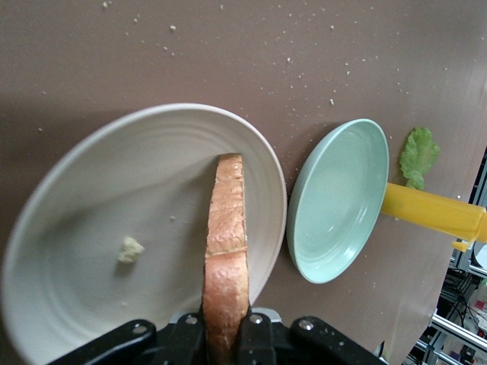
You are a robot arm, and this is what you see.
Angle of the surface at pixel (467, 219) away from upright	4°
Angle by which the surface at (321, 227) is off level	3°
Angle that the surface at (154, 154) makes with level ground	9°
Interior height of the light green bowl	24mm
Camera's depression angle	45°
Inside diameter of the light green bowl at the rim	191mm
